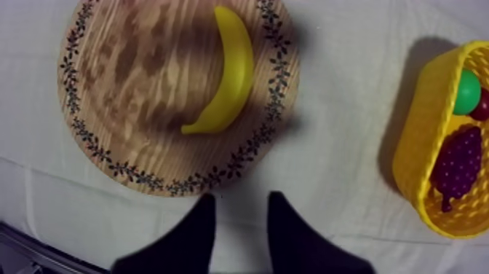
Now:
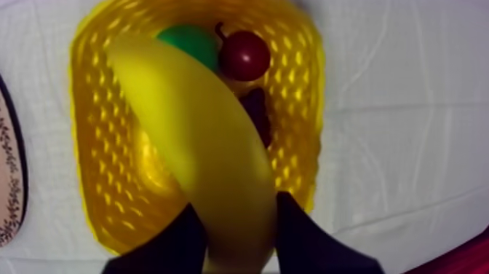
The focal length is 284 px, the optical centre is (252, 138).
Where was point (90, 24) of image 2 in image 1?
[469, 48]
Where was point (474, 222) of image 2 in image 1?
out of view
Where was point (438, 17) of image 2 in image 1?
out of view
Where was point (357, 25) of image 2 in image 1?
out of view
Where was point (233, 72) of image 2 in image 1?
[478, 109]
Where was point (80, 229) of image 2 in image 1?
[308, 198]
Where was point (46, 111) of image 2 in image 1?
[332, 78]
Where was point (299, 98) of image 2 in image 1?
out of view
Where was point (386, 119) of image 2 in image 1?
out of view
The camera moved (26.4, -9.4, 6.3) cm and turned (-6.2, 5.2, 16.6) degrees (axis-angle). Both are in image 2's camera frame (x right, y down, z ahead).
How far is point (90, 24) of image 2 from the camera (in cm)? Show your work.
Match in image 1: (469, 48)
Lens distortion: too large to triangulate
Depth ≈ 15.0 cm
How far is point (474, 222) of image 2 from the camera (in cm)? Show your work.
Match in image 1: out of view, so can't triangulate
Depth ≈ 41.8 cm
